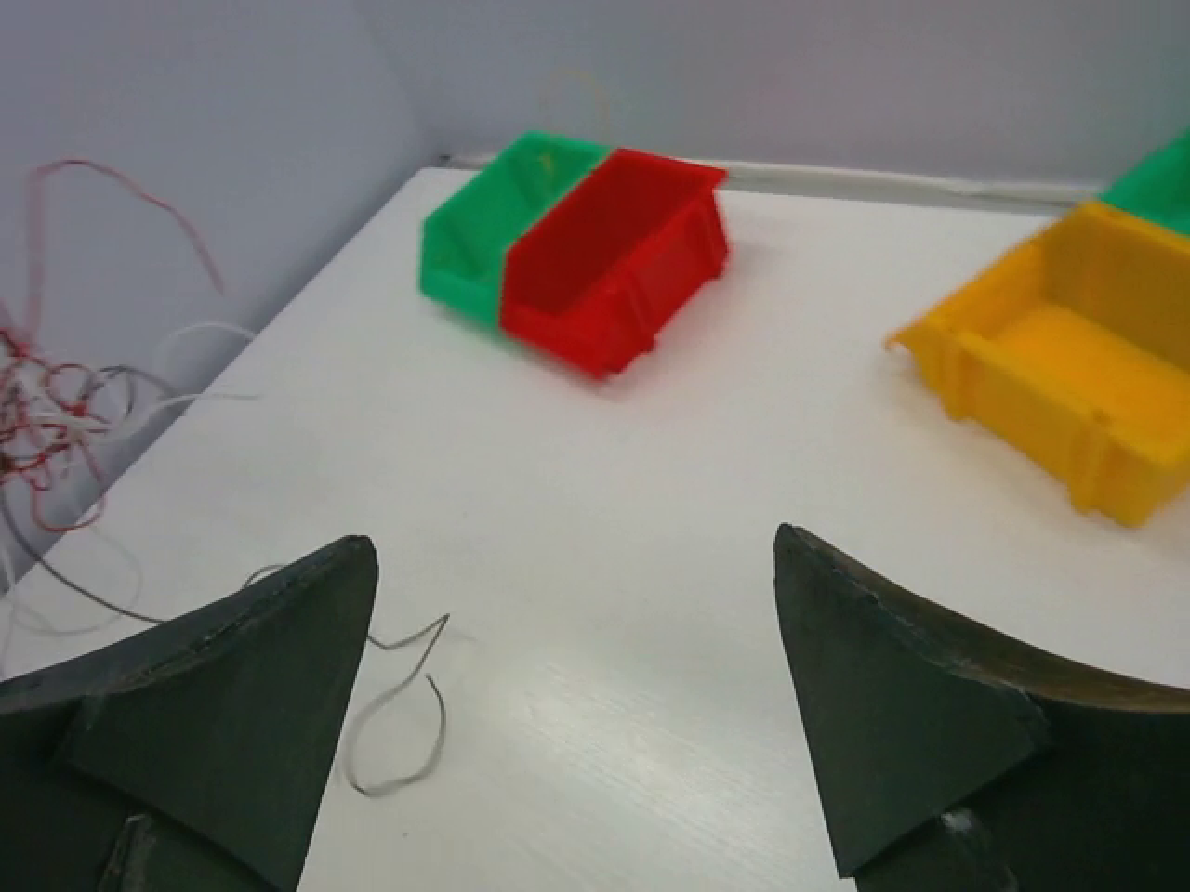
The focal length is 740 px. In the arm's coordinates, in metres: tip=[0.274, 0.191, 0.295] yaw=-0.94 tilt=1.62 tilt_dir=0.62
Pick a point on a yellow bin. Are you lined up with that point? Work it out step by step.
Yellow bin: pixel (1060, 348)
Spot straight below the gripper: (772, 871)
Error right in the image ≈ 0.224 m
Error up in the image ≈ 0.264 m
Image right, in the arm's axes = (cos(yaw), sin(yaw)) = (cos(-0.94), sin(-0.94)) = (0.590, -0.808)
Image up, in the arm's axes = (-sin(yaw), cos(yaw)) = (0.808, 0.590)
Move = error right × image right + error up × image up = 0.224 × (0.590, -0.808) + 0.264 × (0.808, 0.590) = (0.345, -0.025) m
New position = tip + move = (0.274, 0.191) + (0.345, -0.025) = (0.619, 0.166) m
Distance to move = √(0.345² + (-0.025)²) = 0.346 m
Lined up (within 0.02 m)? 0.346 ≥ 0.02, so no
